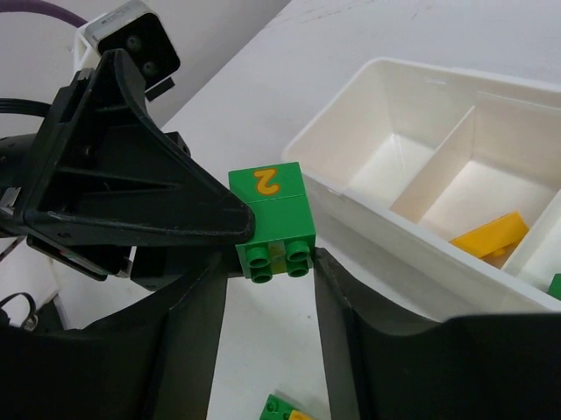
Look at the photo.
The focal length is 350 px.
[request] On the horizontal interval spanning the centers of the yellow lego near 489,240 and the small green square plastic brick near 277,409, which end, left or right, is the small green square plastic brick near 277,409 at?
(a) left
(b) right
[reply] a
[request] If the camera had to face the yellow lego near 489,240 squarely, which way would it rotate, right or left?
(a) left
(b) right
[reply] b
